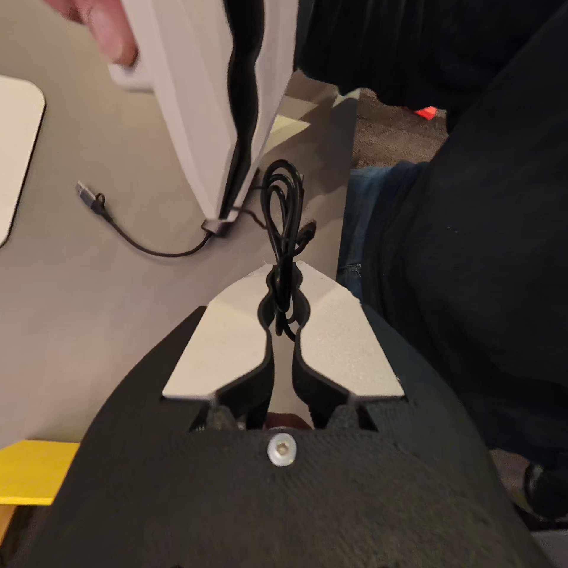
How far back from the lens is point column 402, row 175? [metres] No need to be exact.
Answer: Approximately 0.40 metres.
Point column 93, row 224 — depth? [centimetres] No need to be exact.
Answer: 30 centimetres, roughly.
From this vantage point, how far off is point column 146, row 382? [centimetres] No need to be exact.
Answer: Point column 146, row 382 sits about 7 centimetres away.
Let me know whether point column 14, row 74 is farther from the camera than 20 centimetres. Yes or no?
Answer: Yes
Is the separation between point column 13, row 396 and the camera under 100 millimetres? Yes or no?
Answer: No
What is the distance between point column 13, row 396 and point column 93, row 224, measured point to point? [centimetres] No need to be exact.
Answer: 21 centimetres
